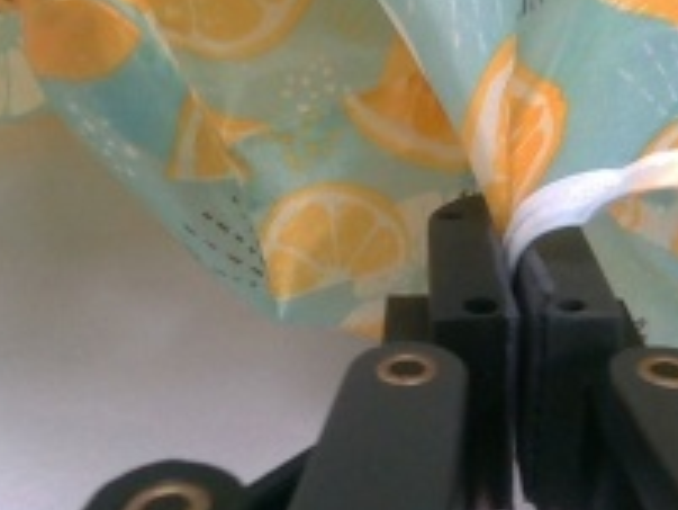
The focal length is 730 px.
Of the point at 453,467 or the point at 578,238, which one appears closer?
the point at 453,467

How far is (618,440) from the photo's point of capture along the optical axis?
2.69 inches

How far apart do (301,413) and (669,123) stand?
0.357ft

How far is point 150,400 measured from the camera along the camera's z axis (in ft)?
0.578

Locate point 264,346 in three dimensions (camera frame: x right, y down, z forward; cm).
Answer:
(-1.8, 2.3, 18.5)

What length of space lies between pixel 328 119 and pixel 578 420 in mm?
77

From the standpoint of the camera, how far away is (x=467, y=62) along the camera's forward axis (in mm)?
101

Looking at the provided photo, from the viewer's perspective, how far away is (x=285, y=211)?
5.63 inches

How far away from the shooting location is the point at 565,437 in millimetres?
83

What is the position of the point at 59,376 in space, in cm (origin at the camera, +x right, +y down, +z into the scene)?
(-6.4, 2.8, 17.9)

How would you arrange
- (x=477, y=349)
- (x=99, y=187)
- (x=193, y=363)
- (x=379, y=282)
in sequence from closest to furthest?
1. (x=477, y=349)
2. (x=379, y=282)
3. (x=193, y=363)
4. (x=99, y=187)

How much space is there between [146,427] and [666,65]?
5.22 inches

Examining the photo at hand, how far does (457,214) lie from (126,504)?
6.7 centimetres

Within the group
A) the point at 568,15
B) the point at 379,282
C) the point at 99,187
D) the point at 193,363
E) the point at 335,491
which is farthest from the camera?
the point at 99,187

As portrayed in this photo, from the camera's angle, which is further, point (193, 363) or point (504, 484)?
point (193, 363)

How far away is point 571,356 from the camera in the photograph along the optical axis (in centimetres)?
8.1

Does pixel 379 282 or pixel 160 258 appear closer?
pixel 379 282

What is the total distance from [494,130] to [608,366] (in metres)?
0.041

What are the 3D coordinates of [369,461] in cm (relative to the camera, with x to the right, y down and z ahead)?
(0.3, 1.8, 6.4)

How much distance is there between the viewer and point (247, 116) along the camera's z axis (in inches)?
5.44

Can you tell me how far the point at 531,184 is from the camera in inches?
4.08

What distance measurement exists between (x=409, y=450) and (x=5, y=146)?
186 mm

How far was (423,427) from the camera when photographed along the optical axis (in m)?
0.067
